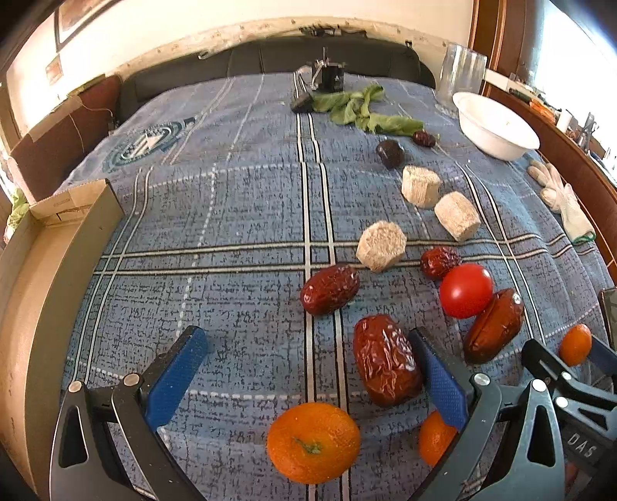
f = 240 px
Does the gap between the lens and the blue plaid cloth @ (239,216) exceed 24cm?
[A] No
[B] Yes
A
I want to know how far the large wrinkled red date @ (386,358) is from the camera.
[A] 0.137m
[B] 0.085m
B
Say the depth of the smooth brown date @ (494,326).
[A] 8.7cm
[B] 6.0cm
A
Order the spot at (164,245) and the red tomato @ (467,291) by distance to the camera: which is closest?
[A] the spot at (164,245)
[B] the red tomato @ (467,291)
B
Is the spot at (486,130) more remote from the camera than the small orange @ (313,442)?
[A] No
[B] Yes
B
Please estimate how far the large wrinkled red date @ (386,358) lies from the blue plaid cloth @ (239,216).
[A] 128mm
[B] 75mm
A
